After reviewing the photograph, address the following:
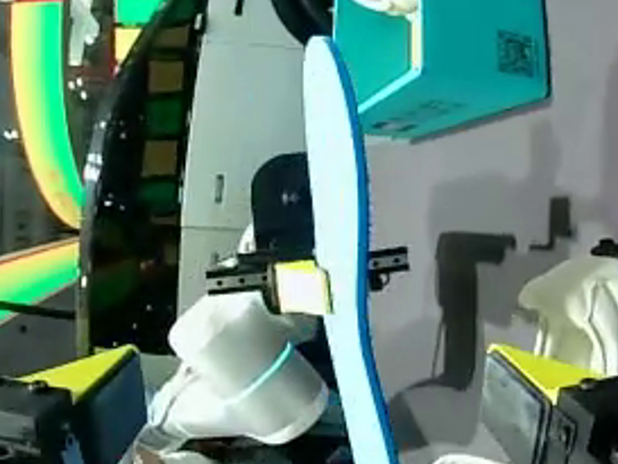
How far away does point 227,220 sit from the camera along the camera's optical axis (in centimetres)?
263.6

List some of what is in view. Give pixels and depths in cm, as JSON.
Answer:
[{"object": "insole", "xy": [345, 275], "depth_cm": 20.6}, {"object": "shoe", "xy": [607, 306], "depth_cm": 23.0}]

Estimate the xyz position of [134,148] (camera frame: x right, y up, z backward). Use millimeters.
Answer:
(-993, 463, -2577)

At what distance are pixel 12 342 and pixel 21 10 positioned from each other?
476.4 cm

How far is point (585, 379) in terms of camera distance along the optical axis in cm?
8.4

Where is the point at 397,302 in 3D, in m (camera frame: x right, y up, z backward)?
(0.149, -0.120, -0.803)

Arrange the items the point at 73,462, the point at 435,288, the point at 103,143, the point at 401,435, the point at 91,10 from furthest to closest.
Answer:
1. the point at 91,10
2. the point at 103,143
3. the point at 401,435
4. the point at 435,288
5. the point at 73,462

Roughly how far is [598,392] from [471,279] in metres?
0.51

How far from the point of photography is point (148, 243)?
103.68 inches

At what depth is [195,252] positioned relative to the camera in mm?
2621

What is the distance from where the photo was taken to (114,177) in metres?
2.58

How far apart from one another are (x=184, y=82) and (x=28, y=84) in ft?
14.60

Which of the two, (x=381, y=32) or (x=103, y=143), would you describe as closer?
(x=381, y=32)

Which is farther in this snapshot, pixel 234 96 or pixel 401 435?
pixel 234 96

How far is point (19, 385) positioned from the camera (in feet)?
0.26

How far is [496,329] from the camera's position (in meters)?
0.49

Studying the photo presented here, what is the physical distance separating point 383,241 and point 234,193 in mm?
1844

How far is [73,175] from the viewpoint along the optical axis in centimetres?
587.4
